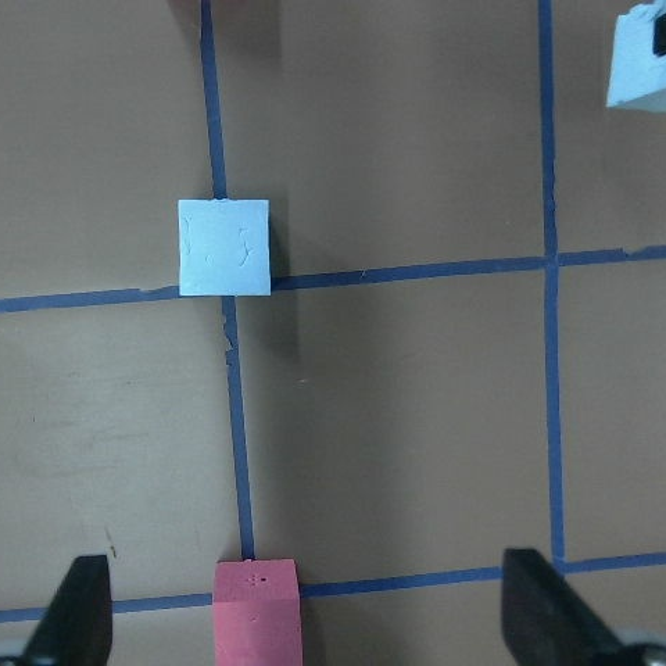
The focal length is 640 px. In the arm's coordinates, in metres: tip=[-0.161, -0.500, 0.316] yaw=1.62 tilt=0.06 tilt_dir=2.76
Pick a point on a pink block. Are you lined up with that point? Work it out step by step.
Pink block: at (255, 607)
Spot straight below the gripper: (261, 387)
Error right in the picture ~ -0.008 m
Error up in the picture ~ -0.143 m
Picture right, in the arm's axes = (cos(yaw), sin(yaw)) = (cos(1.62), sin(1.62)) = (-0.049, 0.999)
Picture up, in the arm's axes = (-sin(yaw), cos(yaw)) = (-0.999, -0.049)
Move = error right * picture right + error up * picture up = -0.008 * (-0.049, 0.999) + (-0.143) * (-0.999, -0.049) = (0.143, -0.001) m
Target = tip + move = (-0.161, -0.500) + (0.143, -0.001) = (-0.018, -0.501) m
Length of the move = sqrt(0.143**2 + (-0.001)**2) = 0.143 m
Lined up (within 0.02 m)? 0.143 >= 0.02, so no
